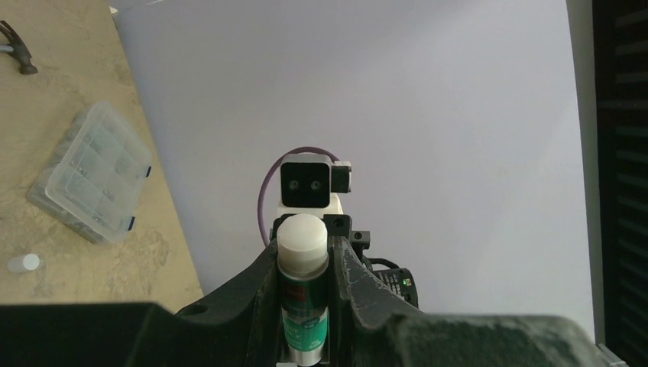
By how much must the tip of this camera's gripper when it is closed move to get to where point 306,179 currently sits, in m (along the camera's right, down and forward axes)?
(-0.011, -0.030, 0.127)

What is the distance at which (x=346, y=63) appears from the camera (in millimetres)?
719

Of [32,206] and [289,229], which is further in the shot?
[32,206]

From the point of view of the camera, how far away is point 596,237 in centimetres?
235.5

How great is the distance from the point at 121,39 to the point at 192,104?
208 millimetres

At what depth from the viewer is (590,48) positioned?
2071 mm

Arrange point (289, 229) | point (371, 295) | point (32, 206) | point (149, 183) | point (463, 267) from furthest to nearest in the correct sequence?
point (463, 267)
point (149, 183)
point (32, 206)
point (289, 229)
point (371, 295)

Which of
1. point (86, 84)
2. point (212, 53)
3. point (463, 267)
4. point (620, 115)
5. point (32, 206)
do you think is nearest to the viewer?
point (32, 206)

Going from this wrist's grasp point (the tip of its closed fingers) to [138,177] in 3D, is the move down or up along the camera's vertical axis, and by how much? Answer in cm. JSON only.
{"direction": "up", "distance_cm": 4.0}

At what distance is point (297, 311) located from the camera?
4.88 inches

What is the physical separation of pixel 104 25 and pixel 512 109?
0.86 meters

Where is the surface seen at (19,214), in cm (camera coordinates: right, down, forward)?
(-38.5, 3.5, 40.4)

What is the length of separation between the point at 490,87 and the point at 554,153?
20.7 cm

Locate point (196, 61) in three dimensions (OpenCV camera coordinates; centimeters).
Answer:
(-29.9, -28.0, 73.3)

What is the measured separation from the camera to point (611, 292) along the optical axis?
7.925ft

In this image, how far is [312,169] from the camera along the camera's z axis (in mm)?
272

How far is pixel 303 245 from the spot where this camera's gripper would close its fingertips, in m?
0.04

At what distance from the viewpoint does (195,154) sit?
2.518 feet

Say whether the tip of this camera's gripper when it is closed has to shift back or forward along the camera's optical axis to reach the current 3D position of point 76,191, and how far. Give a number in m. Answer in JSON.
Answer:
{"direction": "forward", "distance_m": 0.294}

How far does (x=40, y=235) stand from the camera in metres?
0.42

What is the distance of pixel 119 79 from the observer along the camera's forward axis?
65.3cm

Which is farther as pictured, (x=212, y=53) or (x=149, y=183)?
(x=212, y=53)

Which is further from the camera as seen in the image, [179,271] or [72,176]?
[179,271]

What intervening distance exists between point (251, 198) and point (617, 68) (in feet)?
8.09

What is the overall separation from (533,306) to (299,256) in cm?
90.7

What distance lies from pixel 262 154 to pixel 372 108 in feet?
0.89

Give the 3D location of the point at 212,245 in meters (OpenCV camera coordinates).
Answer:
(-0.289, 0.144, 0.808)
